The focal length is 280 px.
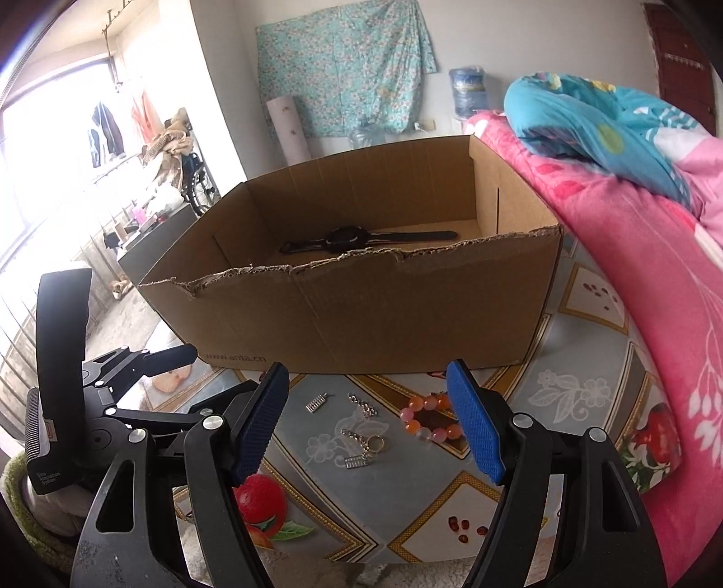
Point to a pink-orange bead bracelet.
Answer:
(427, 420)

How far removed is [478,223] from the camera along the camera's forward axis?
30.7 cm

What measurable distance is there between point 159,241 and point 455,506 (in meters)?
1.630

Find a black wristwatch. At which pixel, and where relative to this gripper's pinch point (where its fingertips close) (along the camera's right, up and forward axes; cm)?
(347, 237), offset (-2.8, 10.6, 19.6)

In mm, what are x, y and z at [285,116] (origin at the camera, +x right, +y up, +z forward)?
(-608, 1283, 1619)

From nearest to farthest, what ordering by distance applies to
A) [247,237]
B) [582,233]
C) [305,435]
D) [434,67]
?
[305,435], [582,233], [247,237], [434,67]

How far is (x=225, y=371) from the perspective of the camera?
233 millimetres

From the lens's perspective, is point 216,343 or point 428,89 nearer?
point 216,343

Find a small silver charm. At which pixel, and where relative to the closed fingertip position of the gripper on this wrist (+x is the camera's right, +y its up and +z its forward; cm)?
(316, 402), offset (-4.1, -4.3, 6.5)

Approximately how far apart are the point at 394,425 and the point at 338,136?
219.6 centimetres

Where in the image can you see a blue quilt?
[597,126]

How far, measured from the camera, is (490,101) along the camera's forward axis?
61.79 inches

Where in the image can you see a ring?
(376, 444)

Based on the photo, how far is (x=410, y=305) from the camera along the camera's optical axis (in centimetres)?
14.3

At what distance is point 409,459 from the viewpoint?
5.90 inches

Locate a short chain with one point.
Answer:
(361, 404)

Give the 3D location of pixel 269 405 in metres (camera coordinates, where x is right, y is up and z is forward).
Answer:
(-0.036, -0.039, 0.090)

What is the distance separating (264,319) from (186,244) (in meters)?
0.142

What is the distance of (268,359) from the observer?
20.5 centimetres

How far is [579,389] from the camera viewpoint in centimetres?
13.8

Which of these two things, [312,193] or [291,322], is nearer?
[291,322]

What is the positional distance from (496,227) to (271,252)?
0.958 feet

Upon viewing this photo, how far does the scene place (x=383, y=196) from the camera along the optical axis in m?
0.318
